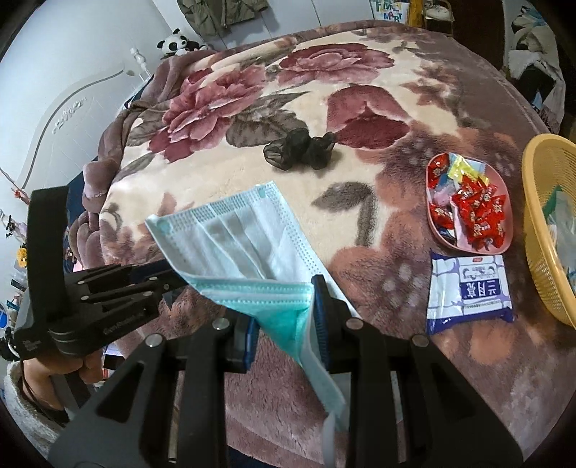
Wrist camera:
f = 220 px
What's farther from the viewpoint: pixel <381, 192> or pixel <101, 172>?
Answer:
pixel <101, 172>
Estimate depth: pixel <225, 152>. [cm] Leave out the unit.
Answer:
47.2
I'm checking: pixel <402, 213> further than 10cm from the camera? Write 1 for yes and 0 for no.
Answer:
1
